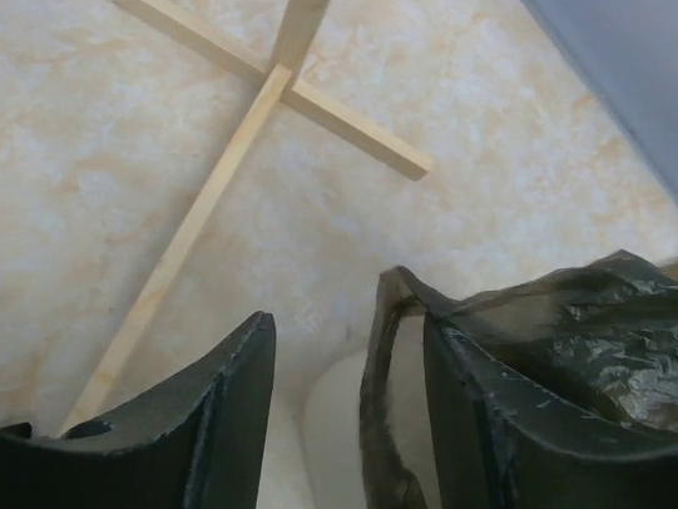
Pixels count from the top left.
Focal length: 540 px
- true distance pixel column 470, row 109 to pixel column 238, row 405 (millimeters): 436
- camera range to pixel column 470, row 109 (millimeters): 482
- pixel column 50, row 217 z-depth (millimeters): 364
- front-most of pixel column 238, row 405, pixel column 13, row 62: pixel column 238, row 405
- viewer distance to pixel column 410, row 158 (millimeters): 427
